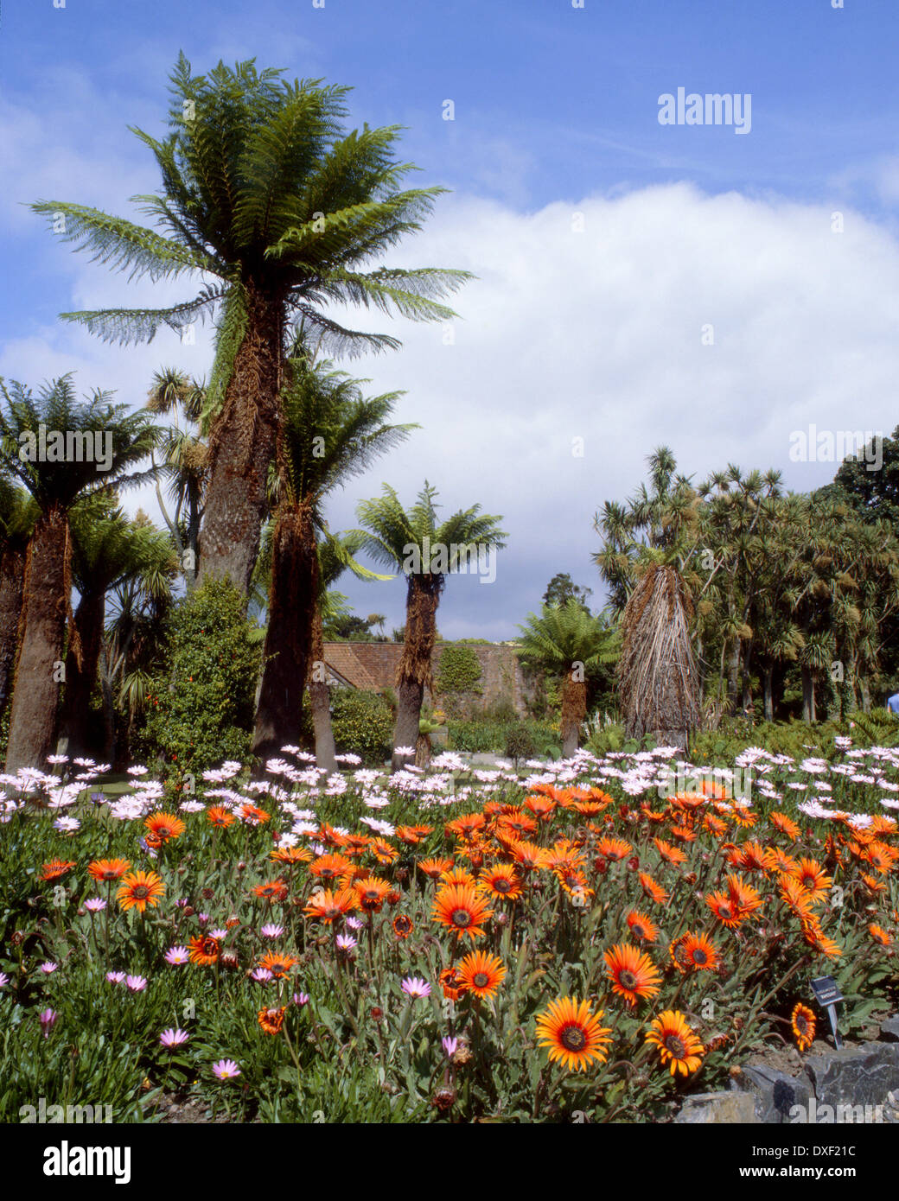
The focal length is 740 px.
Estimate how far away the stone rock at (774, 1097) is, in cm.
250.2
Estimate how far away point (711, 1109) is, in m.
2.32
